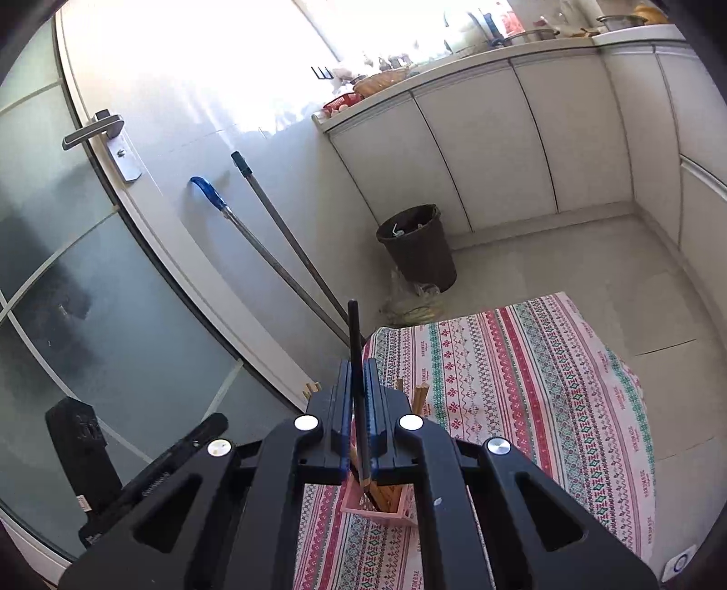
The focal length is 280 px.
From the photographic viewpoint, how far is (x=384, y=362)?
56.5 cm

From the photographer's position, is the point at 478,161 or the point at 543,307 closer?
the point at 543,307

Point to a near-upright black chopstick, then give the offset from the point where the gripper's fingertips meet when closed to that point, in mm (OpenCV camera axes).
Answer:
(356, 362), offset (-2, -10, -12)

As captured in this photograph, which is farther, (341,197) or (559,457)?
(341,197)

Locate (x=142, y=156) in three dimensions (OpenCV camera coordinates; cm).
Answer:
(-47.3, -31.6, 41.5)

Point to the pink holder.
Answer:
(386, 510)

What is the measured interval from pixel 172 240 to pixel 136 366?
21.7cm

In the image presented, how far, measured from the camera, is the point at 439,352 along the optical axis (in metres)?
0.508

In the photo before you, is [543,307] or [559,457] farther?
[543,307]

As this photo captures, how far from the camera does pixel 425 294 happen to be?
1.008 m

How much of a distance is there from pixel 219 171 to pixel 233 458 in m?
0.730

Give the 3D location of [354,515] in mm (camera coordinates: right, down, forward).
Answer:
(-7, 328, 334)

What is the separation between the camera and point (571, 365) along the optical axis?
0.332m

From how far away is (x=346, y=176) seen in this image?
1.110 metres

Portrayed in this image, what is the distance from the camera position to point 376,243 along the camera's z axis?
3.981 feet

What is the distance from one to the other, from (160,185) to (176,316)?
1.018 feet

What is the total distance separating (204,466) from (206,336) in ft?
1.480

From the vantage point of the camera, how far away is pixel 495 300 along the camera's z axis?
2.908ft

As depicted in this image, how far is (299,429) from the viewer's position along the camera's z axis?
0.073 meters
